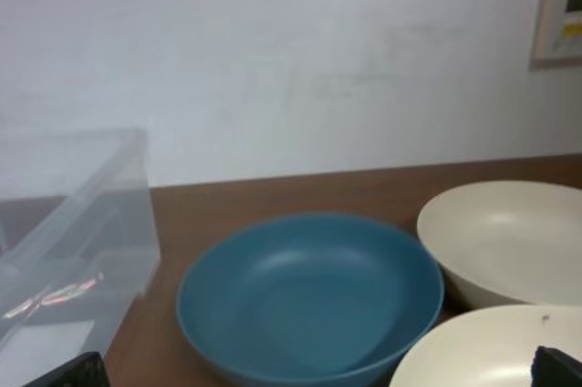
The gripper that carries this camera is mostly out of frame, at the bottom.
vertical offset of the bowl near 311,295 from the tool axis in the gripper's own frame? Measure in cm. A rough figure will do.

14 cm down

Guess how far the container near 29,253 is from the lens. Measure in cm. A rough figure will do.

Around 23 cm

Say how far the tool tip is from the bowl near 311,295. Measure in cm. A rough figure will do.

Around 28 cm

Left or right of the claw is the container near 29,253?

Left

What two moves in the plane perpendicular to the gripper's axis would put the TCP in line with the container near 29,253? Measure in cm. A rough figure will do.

16 cm left; 4 cm down

